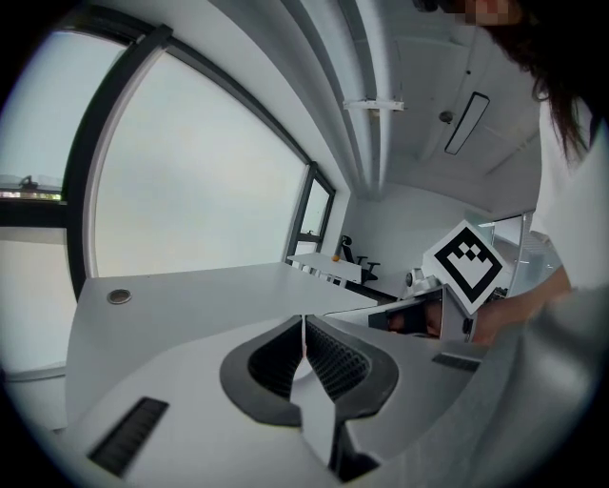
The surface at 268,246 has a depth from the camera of 1.34 m.
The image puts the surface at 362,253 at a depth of 2.93 m.
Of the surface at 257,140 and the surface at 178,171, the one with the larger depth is the surface at 257,140.
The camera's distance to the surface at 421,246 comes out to 2.43 m.
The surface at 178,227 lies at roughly 0.62 m from the camera.
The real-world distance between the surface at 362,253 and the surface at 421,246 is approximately 1.24 m.
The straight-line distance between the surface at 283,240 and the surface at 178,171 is 1.11 m.
